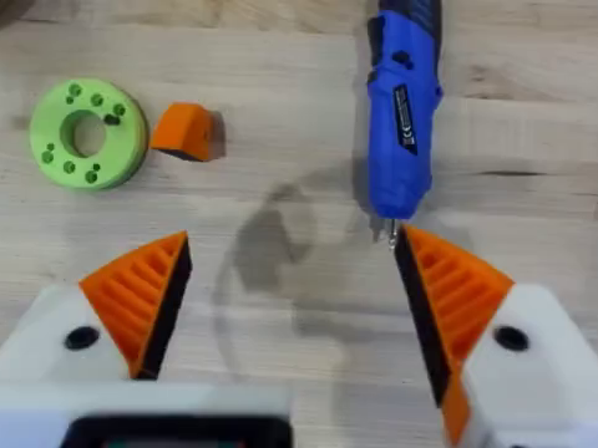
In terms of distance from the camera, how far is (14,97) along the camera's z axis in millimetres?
370

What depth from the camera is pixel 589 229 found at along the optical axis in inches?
14.66

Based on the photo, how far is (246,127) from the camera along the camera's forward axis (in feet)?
1.213

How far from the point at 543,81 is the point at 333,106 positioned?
168 millimetres

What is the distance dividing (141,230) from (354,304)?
0.186 metres

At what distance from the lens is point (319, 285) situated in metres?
0.376

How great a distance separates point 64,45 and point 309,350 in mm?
324

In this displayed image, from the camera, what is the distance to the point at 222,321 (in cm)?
37.8

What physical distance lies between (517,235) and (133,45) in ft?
1.142

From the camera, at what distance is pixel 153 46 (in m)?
0.367

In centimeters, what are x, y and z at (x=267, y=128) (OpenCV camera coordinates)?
(-2.6, -7.8, 37.0)

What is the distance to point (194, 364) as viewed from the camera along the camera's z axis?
380 mm

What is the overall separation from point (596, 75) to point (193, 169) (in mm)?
330

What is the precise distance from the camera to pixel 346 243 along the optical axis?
14.72 inches

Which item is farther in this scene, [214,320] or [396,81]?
[214,320]

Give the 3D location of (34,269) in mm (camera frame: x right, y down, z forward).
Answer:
(-224, 38, 377)

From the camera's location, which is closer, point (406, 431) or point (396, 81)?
point (396, 81)

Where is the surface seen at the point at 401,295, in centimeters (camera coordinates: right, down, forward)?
(8.3, 5.8, 37.5)

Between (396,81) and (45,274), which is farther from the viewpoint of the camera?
(45,274)

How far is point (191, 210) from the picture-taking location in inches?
14.71

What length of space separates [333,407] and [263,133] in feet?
0.766
